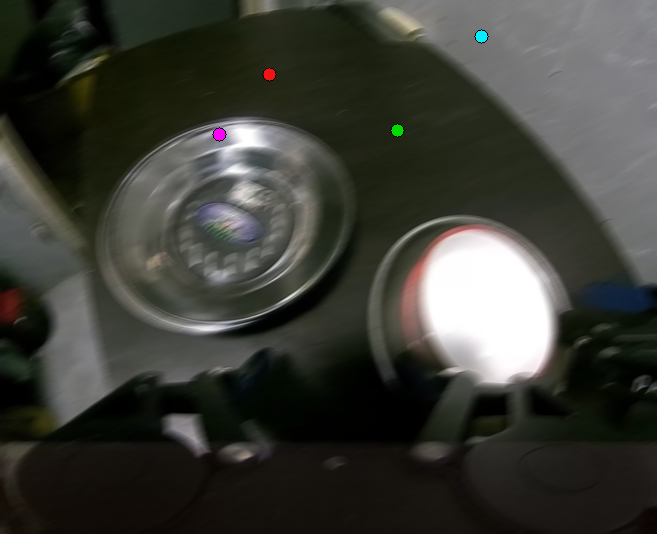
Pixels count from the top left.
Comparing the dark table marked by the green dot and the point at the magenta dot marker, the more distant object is the dark table marked by the green dot.
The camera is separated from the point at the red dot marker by 32 cm.
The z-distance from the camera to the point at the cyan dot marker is 32 cm.
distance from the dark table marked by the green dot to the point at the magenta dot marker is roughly 17 cm
